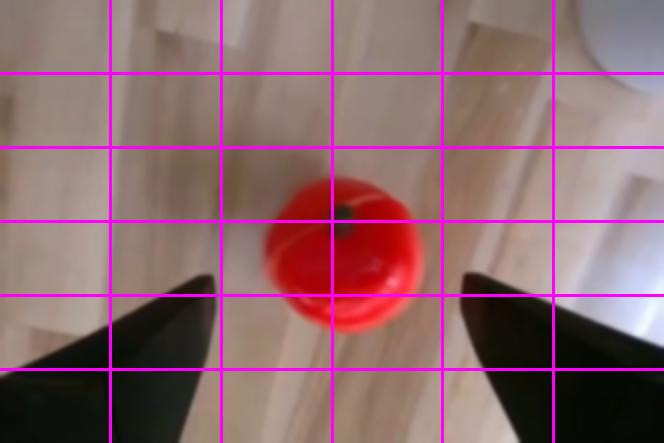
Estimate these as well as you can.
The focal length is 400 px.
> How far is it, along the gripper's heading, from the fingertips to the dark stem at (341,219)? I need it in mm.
24mm.
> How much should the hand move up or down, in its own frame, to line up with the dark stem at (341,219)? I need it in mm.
Up: 12mm.
